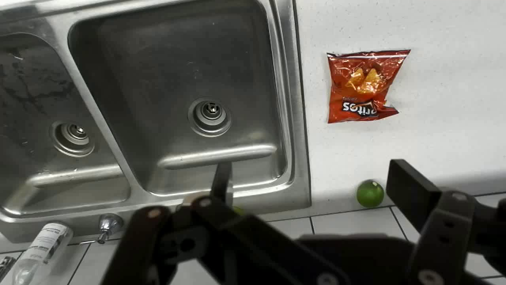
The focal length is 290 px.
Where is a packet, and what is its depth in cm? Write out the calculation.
Position in the image: (364, 71)
Opposite edges: (367, 51), (370, 120)
Size in pixels = sqrt((370 - 367)^2 + (120 - 51)^2) = 69 px
Physical size: about 12.5 cm
Distance = focal length * physical size / size in pixels = 290 * 12.5 / 69 = 52.5 cm
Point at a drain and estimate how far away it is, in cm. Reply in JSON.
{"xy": [72, 143], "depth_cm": 79.9}
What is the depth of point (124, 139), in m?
0.654
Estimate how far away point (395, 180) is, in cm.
15.2
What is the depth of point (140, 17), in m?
0.599
